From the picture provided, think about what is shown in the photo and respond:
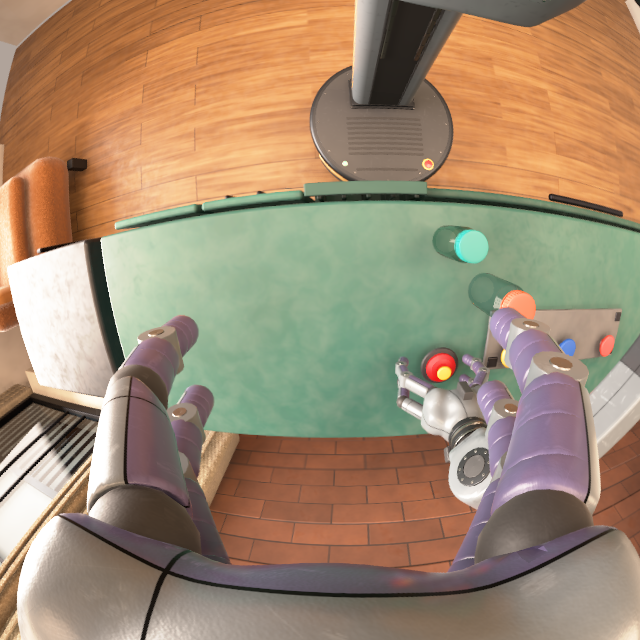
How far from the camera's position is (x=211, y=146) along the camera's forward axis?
1.261 metres

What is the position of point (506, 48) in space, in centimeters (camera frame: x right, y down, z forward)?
(106.0, -154.3, 90.5)

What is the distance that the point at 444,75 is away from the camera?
1.040m

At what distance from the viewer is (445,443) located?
129.4 centimetres

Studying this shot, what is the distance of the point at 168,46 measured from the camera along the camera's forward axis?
1.038 m

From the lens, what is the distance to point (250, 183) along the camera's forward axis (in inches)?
51.88

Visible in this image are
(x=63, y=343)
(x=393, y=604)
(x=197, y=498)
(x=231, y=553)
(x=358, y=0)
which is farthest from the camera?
(x=231, y=553)

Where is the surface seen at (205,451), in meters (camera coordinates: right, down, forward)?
(-0.531, 0.610, 1.199)

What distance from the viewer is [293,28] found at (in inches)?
39.56

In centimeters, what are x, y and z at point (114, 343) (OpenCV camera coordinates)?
(-60.2, 6.9, 71.4)

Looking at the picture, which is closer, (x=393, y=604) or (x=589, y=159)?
(x=393, y=604)

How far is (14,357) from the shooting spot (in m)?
1.669

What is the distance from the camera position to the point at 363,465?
1.224 m

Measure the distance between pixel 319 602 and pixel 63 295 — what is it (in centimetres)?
100.1

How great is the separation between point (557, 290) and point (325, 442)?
1.237 m

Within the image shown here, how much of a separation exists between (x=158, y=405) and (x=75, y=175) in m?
2.268

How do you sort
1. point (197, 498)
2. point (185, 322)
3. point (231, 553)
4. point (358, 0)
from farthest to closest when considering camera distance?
point (231, 553) → point (358, 0) → point (185, 322) → point (197, 498)

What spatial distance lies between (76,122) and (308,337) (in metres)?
2.262

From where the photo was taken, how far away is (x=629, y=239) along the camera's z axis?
41.2 centimetres

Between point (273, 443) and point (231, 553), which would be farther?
point (273, 443)

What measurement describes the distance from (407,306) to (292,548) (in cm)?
93.1

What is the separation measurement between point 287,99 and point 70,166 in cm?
139.4

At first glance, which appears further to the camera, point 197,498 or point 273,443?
point 273,443
